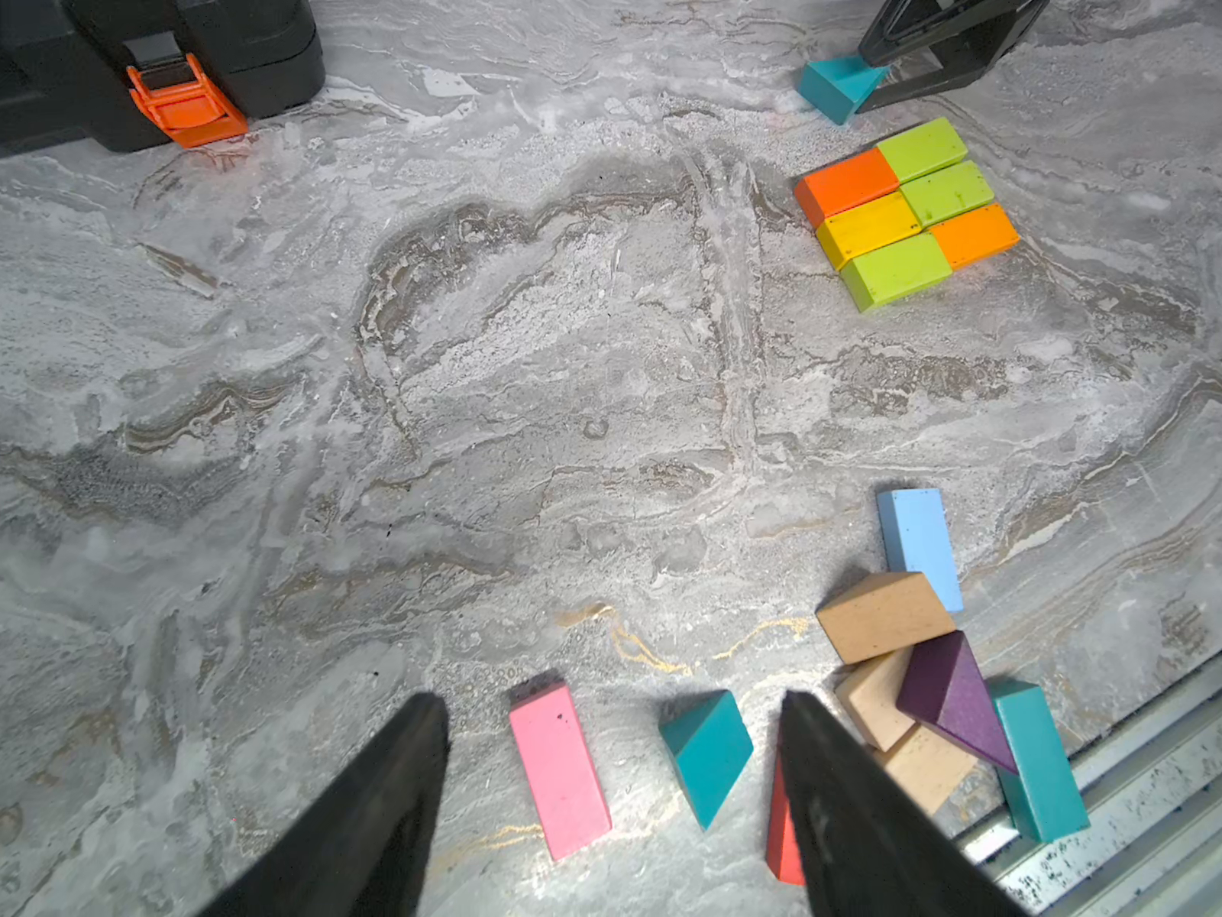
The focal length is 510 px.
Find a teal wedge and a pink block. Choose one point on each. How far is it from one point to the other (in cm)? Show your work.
Teal wedge: pixel (838, 86), depth ≈ 33.3 cm
Pink block: pixel (559, 770), depth ≈ 23.3 cm
Gap across the image ≈ 39.3 cm
Depth gap = 33.3 - 23.3 = 10.0 cm
Total distance = √(gap across the image² + depth gap²) = √(39.3² + 10.0²) = 40.6 cm
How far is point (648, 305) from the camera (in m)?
0.307
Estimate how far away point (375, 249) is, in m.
0.298
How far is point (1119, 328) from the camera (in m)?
0.336
